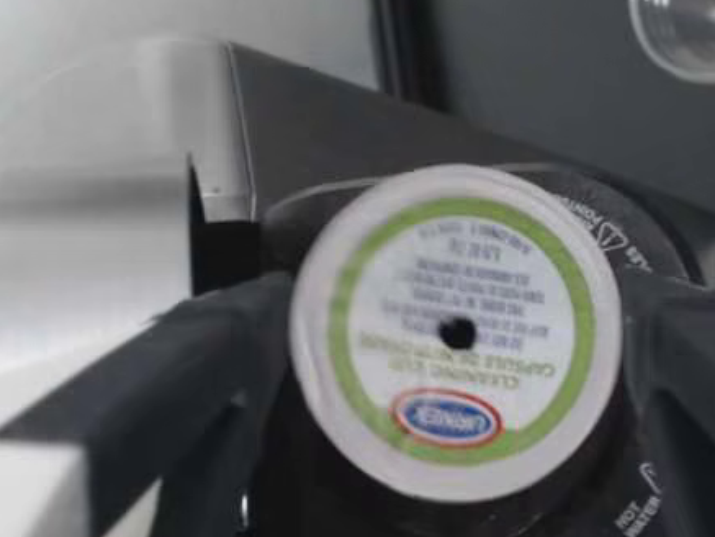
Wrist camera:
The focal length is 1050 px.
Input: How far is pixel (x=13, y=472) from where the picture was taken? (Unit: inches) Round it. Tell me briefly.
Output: In camera coordinates, pixel (x=13, y=472) has a depth of 3 inches.
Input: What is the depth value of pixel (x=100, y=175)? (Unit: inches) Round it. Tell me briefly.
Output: Pixel (x=100, y=175) appears at a camera distance of 7 inches.
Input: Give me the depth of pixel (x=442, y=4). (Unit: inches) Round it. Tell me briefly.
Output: From the viewpoint of this photo, pixel (x=442, y=4) is 24 inches away.
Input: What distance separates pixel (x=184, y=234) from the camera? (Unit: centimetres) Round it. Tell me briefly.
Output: From where the picture was taken, pixel (x=184, y=234) is about 17 centimetres away.
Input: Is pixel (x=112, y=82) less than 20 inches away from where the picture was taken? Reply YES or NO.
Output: YES
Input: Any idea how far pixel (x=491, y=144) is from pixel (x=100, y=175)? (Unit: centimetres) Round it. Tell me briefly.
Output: The real-world distance between pixel (x=491, y=144) and pixel (x=100, y=175) is approximately 16 centimetres.
